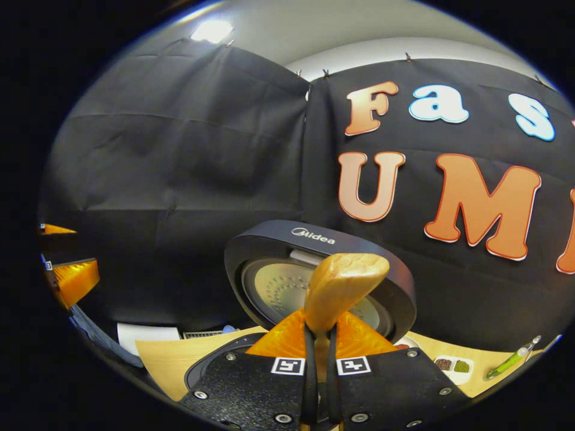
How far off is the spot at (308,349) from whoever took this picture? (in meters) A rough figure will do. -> ~0.08 m
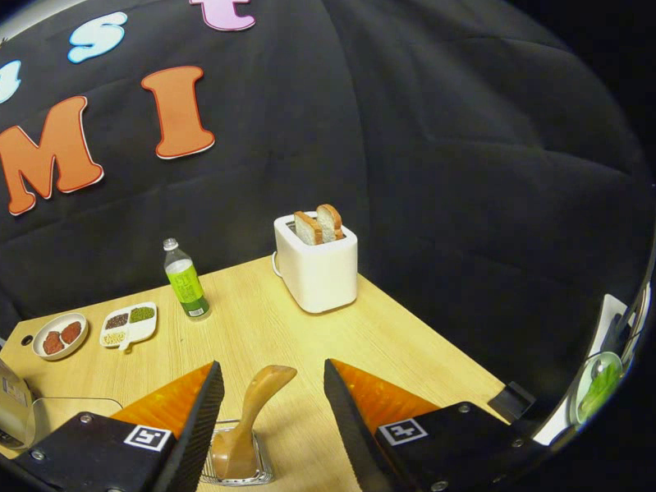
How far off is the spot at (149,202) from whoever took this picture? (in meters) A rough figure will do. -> ~0.59 m
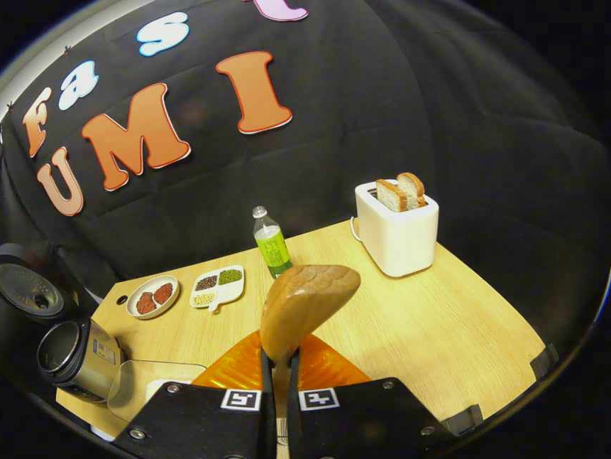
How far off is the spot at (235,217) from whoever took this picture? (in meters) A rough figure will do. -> ~0.71 m
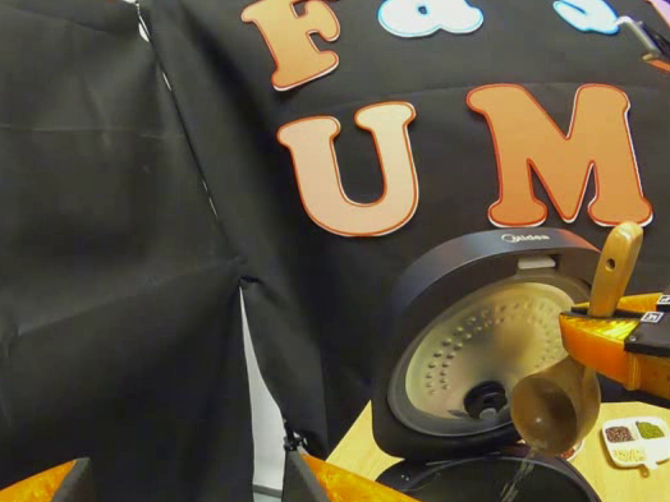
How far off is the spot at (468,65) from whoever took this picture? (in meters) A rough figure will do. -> ~0.77 m
